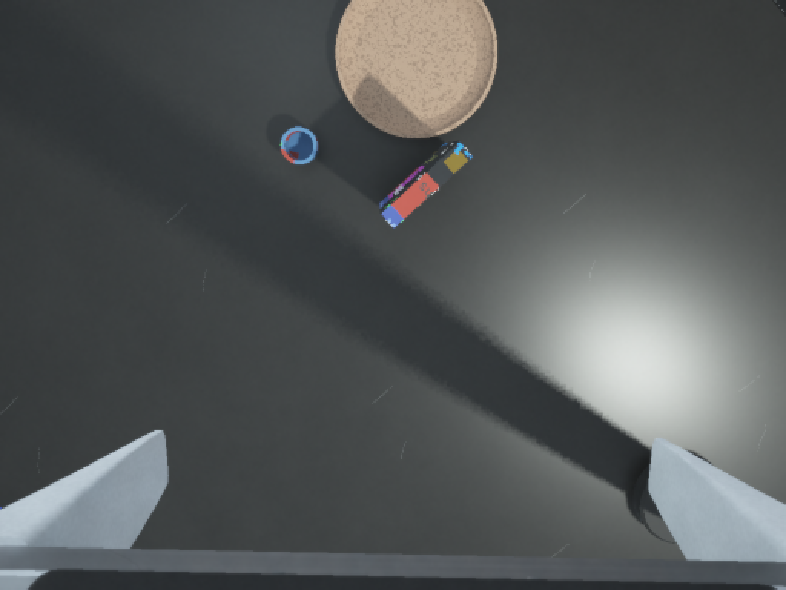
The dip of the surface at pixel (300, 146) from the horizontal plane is 1 degree.
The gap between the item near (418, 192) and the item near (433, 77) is 0.8 centimetres.
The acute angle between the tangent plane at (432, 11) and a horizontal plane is 0 degrees.
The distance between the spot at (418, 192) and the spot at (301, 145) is 14.1 centimetres.
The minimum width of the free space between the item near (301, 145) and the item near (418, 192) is 6.7 centimetres.
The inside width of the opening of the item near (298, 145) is 2.4 centimetres.
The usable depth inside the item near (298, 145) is 1.9 centimetres.
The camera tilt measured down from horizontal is 77 degrees.
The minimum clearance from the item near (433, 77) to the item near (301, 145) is 4.0 centimetres.
